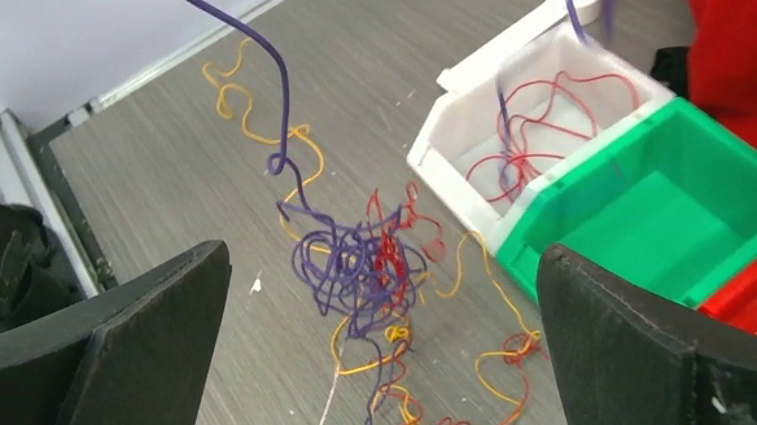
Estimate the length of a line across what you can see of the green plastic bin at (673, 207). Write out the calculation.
Real span: about 11.9 cm
Opposite edges: (599, 153), (712, 292)
Span in pixels = sqrt((712 - 599)^2 + (292 - 153)^2) = 179 px
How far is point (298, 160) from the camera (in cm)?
55.5
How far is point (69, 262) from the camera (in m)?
0.528
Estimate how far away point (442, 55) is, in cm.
60.6
